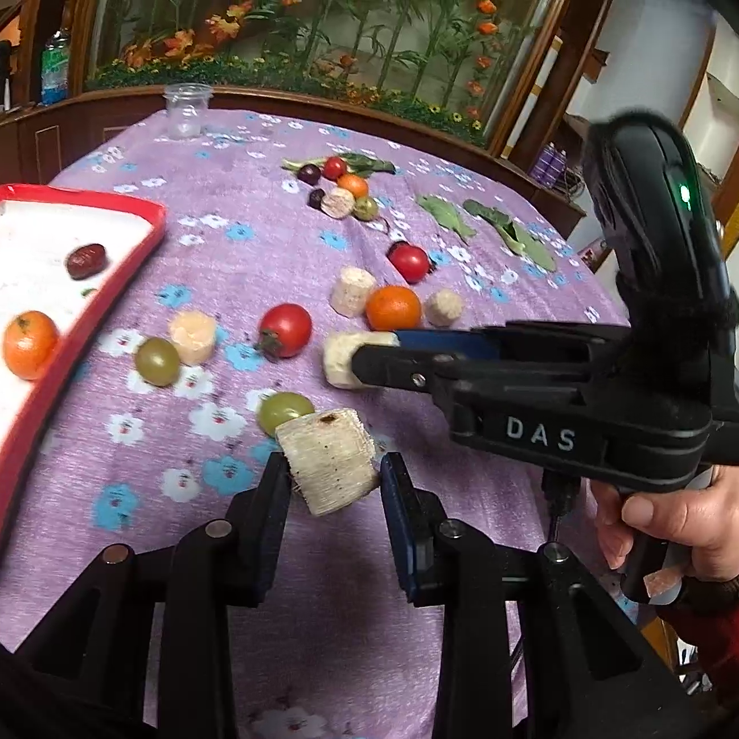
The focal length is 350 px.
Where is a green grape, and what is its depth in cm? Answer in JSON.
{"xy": [283, 406], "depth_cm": 15.8}
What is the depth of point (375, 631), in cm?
11.7
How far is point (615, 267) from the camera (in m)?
1.08
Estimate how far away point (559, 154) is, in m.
1.13
